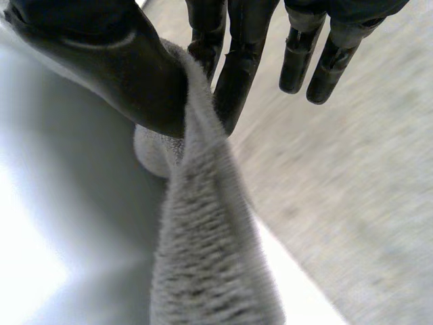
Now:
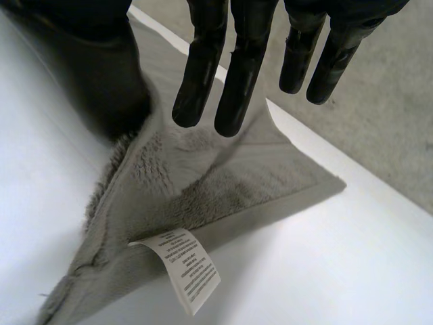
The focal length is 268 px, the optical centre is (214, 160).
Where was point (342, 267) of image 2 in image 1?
out of view
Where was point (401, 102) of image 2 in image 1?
[356, 228]
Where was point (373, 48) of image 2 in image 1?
[336, 169]
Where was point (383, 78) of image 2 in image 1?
[342, 200]
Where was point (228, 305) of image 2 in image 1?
out of view
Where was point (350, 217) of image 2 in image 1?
out of view
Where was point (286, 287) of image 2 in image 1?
out of view
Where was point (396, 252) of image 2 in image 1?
out of view
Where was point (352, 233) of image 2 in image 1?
out of view
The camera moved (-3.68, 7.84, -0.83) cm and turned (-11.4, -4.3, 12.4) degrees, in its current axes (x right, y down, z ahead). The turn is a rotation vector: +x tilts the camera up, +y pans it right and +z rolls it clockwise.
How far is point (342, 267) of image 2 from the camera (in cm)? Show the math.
In image 1: out of view, so can't triangulate
Depth ≈ 35.6 cm
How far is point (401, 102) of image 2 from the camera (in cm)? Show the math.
In image 1: (356, 228)
Lens distortion: small
Without the rotation = (356, 228) rotated by (11.4, 4.3, -12.4) degrees = (386, 141)
Parallax in y = 141 - 102 = 39 px
Pixels from centre = 141 - 160 = -19 px
Depth = (focal length × move down - pixels from centre × move ahead) / parallax = (268 × 7.84 - (-19) × (-0.83)) / 39 = (2101.12 - 15.77) / 39 = 2085.35 / 39 = 53.5 cm
